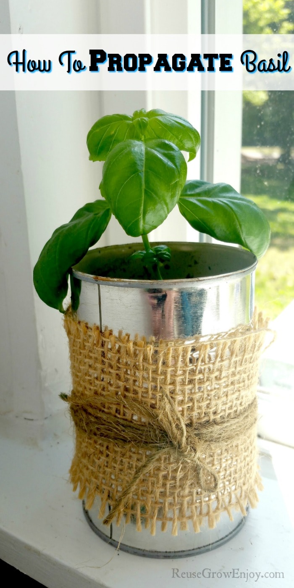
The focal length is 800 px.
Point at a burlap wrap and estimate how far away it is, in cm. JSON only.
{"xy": [164, 424], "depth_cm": 31.7}
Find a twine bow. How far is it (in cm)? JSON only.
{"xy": [159, 436], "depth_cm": 32.0}
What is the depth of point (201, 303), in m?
0.313
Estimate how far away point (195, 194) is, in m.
0.347
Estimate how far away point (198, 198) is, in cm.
34.3
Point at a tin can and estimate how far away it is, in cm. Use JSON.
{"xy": [168, 315], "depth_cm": 31.2}
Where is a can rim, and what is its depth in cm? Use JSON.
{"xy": [171, 282], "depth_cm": 30.6}
